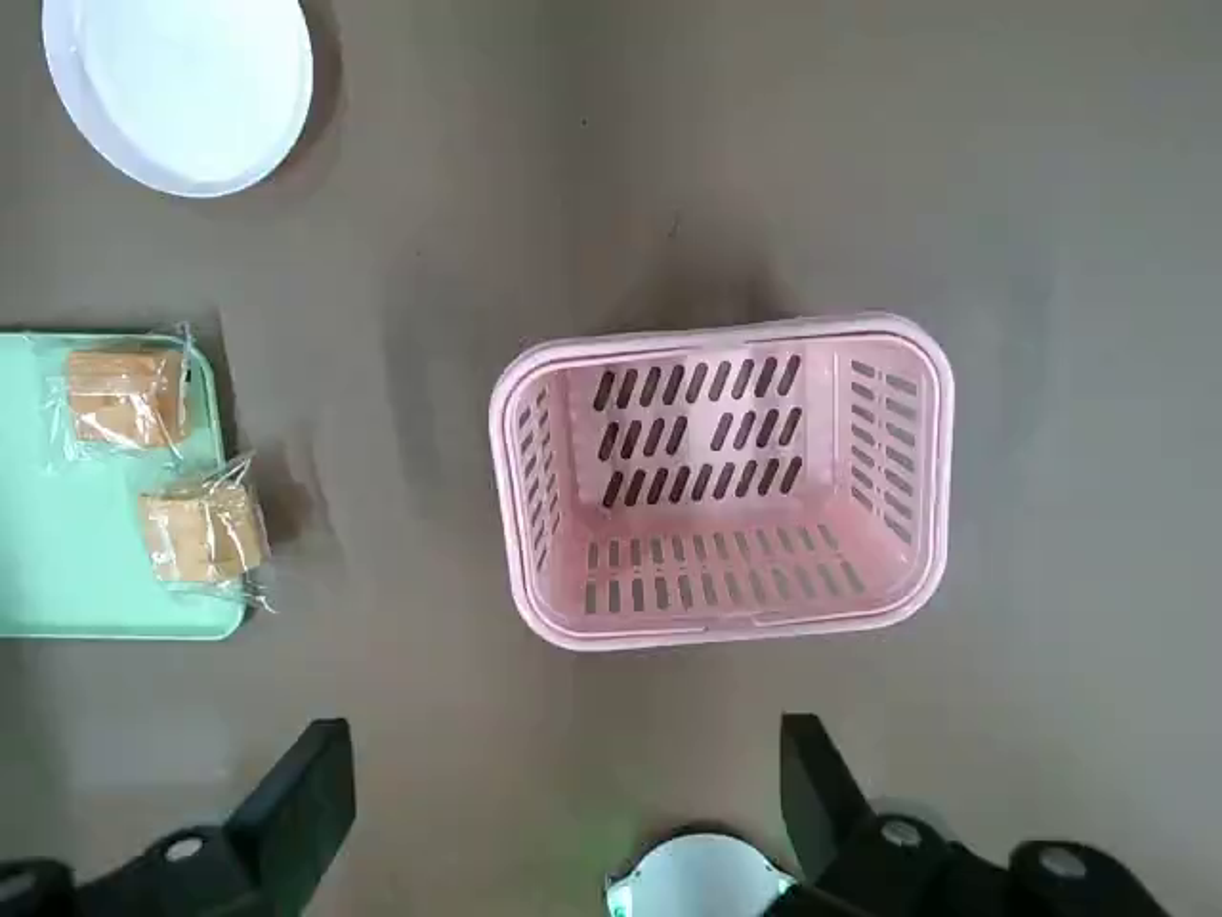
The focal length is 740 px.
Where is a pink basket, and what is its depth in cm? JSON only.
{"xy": [736, 482], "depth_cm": 60.5}
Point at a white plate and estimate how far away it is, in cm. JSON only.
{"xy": [188, 90], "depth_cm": 52.8}
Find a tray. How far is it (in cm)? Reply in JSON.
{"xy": [73, 562], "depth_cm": 63.7}
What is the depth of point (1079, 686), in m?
0.65
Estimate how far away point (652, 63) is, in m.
0.52
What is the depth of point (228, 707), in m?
0.68
